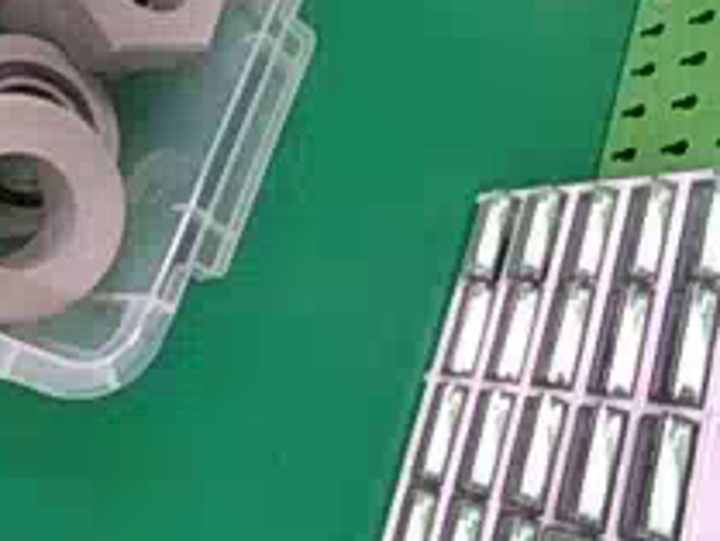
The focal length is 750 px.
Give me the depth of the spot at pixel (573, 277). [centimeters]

55 centimeters.

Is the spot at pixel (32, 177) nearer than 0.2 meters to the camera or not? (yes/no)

No.

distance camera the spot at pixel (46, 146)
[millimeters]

304 millimeters.

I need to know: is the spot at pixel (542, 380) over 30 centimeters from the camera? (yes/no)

Yes.

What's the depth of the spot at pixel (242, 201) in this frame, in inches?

13 inches.

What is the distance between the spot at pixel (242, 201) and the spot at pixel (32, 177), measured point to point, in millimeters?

107 millimeters.

